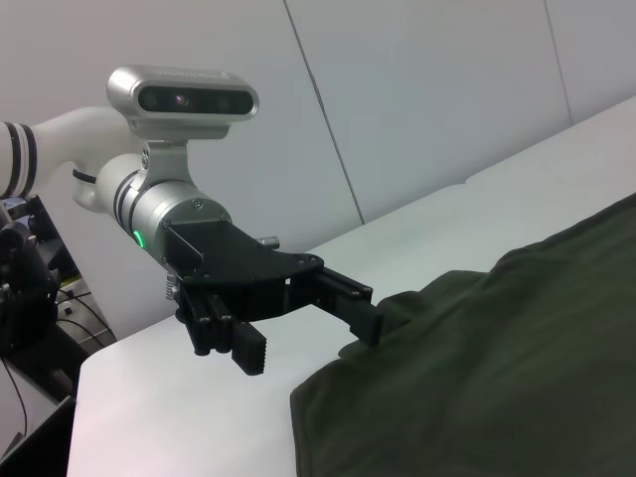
Input: Let me check the distance from the point at [537, 277] to the point at [73, 57]. Use inches. Round it. Leave out the unit.
Output: 24
Input: What's the depth of the point at [413, 25] in this frame (inches)? Round it. Leave out the unit.
Output: 34
Input: What's the range from the camera to the point at [269, 425] (inches)? Round it. Leave out the unit.
Output: 20
Input: is the point at [537, 277] closer than 11 inches to the camera
True or false?
Output: False.
Input: Estimate, in the real 3D scene, the distance from the point at [405, 157] to the point at [574, 53]. Use inches. Round it. Leave out the unit.
Output: 13
Input: Camera-to-point at [73, 57] range (inches)? Round it. Leave out the unit.
Output: 30
